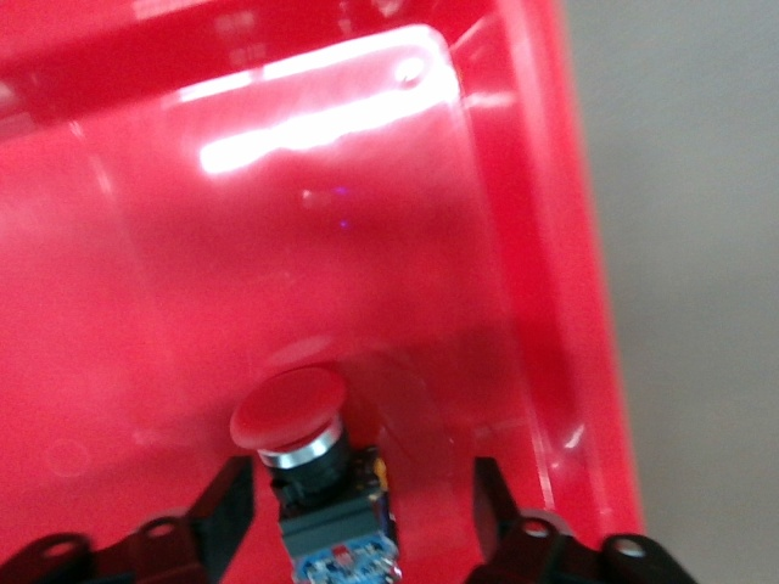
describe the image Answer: A slightly blurry wrist-cam view of a glossy red plastic container on a grey surface, with a red mushroom-head push button at the bottom between two black gripper fingers.
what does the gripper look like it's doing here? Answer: It looks to be lining up to pick a push button out of a red bin or tray, with its jaws open on either side.
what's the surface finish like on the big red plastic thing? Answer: It's smooth and glossy, with bright white light reflections near the top.
